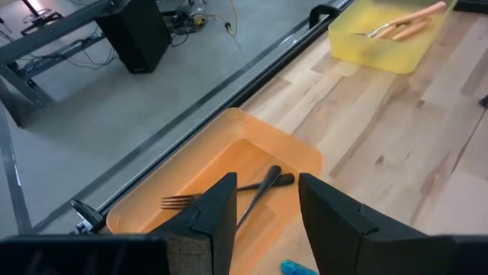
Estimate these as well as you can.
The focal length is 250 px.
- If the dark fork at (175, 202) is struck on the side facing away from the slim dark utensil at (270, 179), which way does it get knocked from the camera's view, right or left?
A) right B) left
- A
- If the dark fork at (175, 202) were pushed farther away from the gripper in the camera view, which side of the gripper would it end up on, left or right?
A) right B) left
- B
